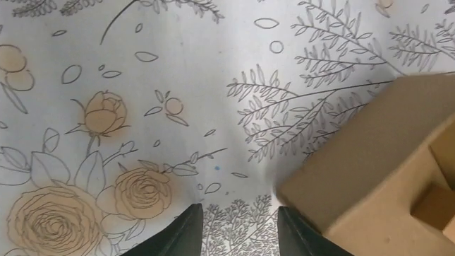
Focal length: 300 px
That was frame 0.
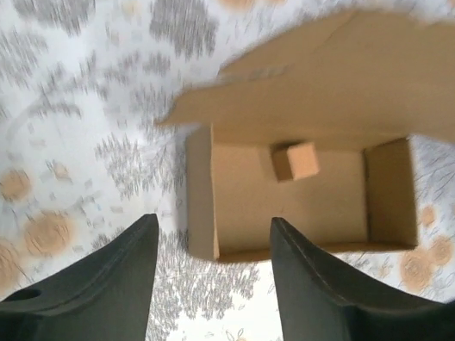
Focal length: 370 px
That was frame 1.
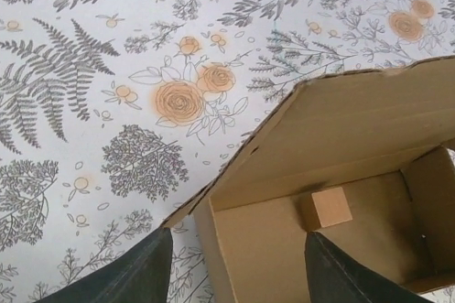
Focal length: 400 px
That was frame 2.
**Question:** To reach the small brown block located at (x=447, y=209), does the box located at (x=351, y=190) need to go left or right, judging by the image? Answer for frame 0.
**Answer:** Right

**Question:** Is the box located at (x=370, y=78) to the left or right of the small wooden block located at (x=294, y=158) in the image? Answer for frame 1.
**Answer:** Right

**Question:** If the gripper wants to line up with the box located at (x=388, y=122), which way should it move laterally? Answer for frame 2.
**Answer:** Right

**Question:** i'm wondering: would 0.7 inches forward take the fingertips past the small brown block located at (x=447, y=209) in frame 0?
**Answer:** Yes

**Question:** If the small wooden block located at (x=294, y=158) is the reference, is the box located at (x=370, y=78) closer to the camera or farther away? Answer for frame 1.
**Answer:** Closer

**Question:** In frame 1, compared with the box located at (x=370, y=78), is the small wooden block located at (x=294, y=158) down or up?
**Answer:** Down

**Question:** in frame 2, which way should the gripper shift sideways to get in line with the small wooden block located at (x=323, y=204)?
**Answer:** Right

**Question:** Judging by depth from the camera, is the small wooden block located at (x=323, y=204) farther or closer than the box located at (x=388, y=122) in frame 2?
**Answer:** Farther

